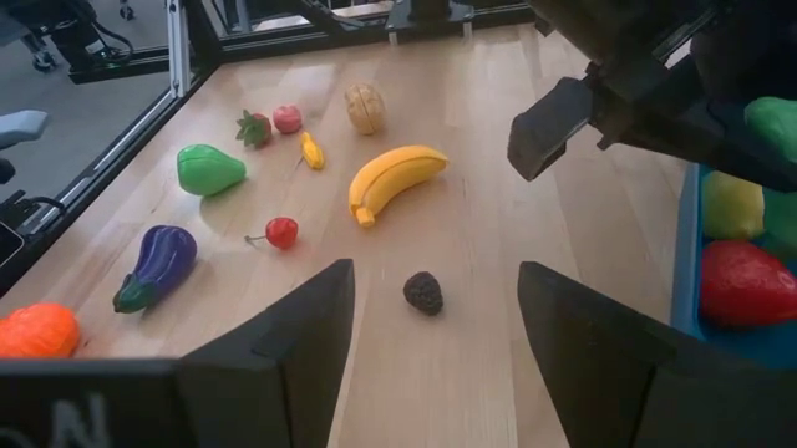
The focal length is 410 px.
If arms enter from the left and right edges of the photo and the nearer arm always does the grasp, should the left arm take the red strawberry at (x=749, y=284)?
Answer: No.
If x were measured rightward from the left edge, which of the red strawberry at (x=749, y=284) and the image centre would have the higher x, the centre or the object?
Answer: The object.
